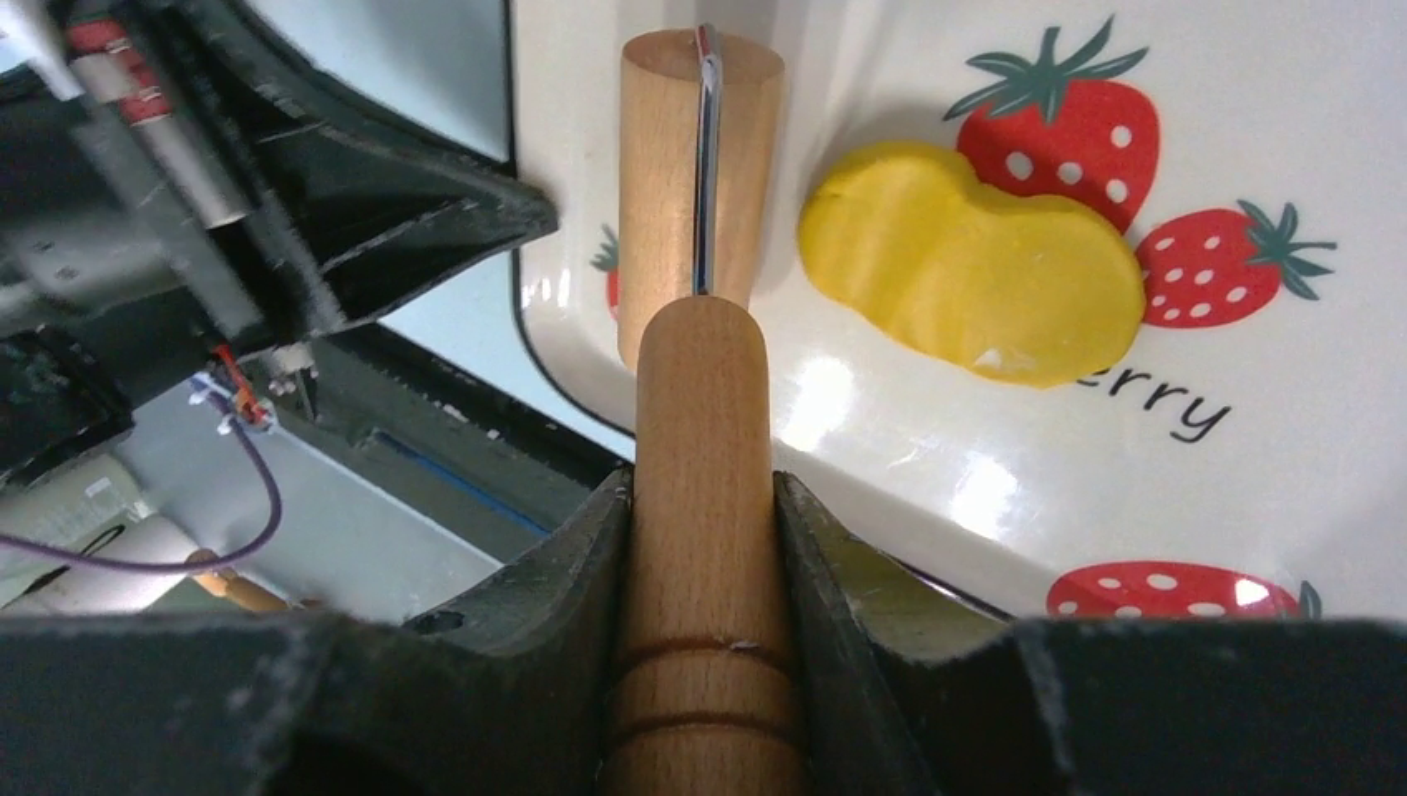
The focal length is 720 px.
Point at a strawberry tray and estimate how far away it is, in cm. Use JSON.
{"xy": [865, 100], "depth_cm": 18.9}
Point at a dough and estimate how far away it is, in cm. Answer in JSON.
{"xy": [969, 266], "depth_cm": 19.2}
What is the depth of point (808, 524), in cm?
10.9
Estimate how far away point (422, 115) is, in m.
0.267
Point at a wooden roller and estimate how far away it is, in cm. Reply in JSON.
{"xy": [657, 183], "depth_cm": 17.6}
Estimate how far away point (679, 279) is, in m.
0.192
